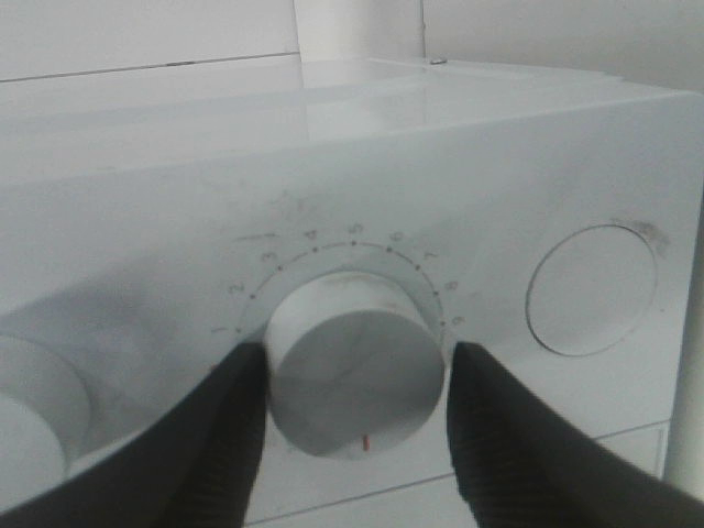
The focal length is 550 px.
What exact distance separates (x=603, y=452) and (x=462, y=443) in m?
0.034

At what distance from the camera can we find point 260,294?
0.118 metres

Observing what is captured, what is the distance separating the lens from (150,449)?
7.6 centimetres

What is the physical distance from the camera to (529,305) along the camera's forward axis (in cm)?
13.4

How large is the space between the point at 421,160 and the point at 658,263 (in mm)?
70

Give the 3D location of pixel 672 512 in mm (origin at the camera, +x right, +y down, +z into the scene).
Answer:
(37, 31, 63)

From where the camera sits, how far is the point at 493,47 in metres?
0.266

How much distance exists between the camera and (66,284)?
108 mm

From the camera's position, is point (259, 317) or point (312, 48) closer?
point (259, 317)

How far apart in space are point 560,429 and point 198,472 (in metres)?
0.054

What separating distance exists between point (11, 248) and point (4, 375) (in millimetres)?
23

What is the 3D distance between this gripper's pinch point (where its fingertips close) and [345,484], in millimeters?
37

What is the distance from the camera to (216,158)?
0.107 m

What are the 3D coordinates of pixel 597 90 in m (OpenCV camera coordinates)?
(0.061, -0.038, 0.138)

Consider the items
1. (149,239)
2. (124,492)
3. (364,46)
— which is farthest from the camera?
(364,46)

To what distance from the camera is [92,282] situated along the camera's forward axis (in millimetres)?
109

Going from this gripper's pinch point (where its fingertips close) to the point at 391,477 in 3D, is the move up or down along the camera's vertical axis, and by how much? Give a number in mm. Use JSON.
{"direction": "down", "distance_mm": 30}

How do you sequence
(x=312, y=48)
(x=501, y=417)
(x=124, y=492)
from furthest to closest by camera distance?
(x=312, y=48) → (x=501, y=417) → (x=124, y=492)

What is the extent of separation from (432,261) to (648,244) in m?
0.056

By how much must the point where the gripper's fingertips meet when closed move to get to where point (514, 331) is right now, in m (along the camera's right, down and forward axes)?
(0.040, -0.009, 0.016)

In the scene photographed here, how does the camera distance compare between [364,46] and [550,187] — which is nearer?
[550,187]

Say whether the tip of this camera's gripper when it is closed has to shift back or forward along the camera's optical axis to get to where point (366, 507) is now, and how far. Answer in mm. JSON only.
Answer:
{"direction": "forward", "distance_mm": 25}

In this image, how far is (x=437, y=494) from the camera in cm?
15.0

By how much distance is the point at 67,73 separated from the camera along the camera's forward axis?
75.2 cm

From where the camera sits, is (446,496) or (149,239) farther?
(446,496)

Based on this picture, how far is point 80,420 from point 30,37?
2.558 feet

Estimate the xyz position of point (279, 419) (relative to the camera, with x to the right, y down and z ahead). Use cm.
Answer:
(-1.4, 3.5, 11.0)
